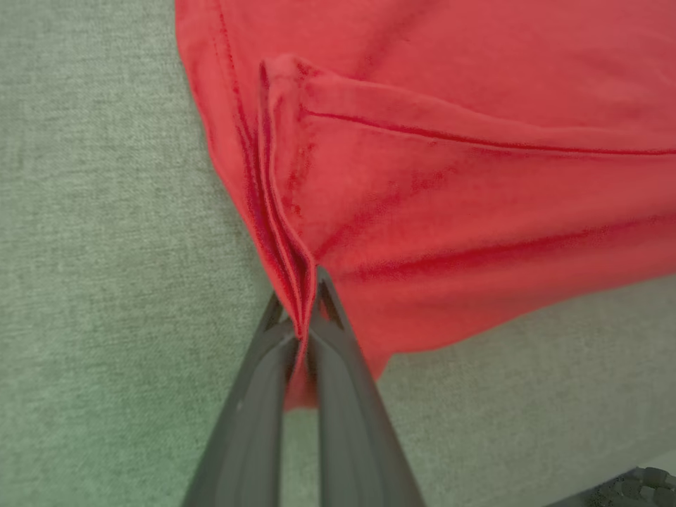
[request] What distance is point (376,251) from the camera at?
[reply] 11.8 centimeters.
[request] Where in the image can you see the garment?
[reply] (482,175)
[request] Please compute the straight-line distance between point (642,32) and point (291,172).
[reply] 20.0 centimeters.
